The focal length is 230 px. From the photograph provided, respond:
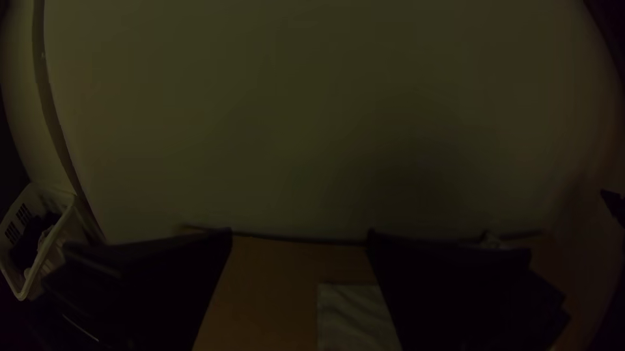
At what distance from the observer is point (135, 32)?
0.682ft

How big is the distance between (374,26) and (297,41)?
0.10m

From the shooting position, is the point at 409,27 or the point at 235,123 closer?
the point at 409,27

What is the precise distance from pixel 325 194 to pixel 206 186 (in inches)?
8.04

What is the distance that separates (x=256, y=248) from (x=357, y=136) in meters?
0.26

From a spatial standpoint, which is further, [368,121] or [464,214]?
[464,214]

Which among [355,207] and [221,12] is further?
[355,207]

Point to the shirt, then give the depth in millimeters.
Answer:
(351,312), 301 millimeters

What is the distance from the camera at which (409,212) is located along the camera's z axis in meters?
0.38

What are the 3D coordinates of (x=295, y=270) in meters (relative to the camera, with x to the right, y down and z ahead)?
(-0.005, 0.159, 0.363)

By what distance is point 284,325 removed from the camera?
281mm

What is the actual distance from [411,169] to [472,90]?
16.7cm

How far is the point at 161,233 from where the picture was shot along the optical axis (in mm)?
454

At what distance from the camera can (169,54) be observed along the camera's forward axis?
0.23 metres

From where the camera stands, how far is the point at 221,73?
0.844ft

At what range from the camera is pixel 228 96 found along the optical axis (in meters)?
0.28

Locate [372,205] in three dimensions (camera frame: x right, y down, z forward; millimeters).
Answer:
(128, 48, 376)

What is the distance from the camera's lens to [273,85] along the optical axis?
0.876 ft
